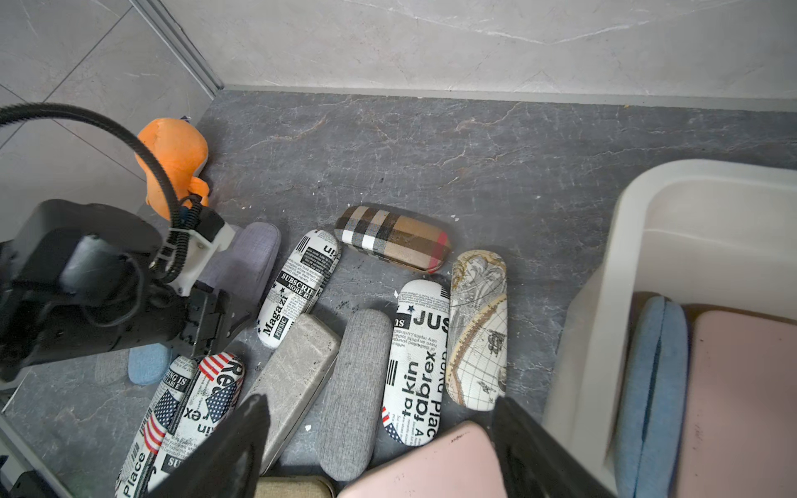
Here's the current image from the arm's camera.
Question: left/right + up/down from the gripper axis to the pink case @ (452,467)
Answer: 6.1 cm right, then 18.9 cm down

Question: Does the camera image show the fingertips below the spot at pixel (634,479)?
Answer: no

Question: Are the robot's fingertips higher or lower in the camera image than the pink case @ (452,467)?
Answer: higher

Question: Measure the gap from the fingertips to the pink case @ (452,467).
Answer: 21.5 cm

